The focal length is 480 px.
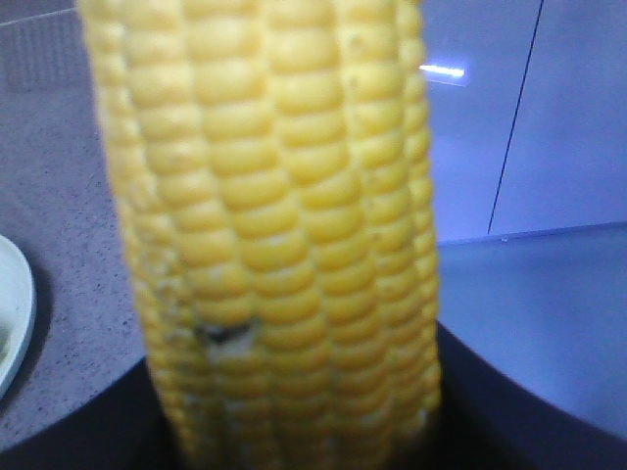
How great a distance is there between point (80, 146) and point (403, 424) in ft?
1.477

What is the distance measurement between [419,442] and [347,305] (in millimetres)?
28

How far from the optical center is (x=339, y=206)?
62 millimetres

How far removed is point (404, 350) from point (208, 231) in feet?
0.110

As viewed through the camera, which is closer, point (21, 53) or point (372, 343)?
point (372, 343)

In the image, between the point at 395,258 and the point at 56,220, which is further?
the point at 56,220

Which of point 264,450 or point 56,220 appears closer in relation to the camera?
point 264,450

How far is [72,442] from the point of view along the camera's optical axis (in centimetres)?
6.2

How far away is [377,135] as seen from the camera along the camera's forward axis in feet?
0.204

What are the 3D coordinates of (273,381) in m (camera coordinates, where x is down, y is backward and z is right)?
(0.023, -0.067, -0.004)

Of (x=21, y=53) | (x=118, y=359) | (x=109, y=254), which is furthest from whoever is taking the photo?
(x=21, y=53)

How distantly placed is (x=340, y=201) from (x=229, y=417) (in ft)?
0.114

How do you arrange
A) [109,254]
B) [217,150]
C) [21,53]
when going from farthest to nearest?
[21,53], [109,254], [217,150]

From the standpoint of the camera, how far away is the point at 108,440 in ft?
0.208

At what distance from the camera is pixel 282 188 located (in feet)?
0.199

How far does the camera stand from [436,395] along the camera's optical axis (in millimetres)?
75

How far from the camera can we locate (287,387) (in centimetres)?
6.7

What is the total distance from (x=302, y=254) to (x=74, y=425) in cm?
3.9

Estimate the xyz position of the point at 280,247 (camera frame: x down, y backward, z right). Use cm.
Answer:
(0.4, -6.2, -0.3)

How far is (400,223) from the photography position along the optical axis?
0.066m

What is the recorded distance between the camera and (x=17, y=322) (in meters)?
0.338

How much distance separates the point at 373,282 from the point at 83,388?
0.306m

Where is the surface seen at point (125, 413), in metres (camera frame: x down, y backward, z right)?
(0.028, -0.069, -0.025)
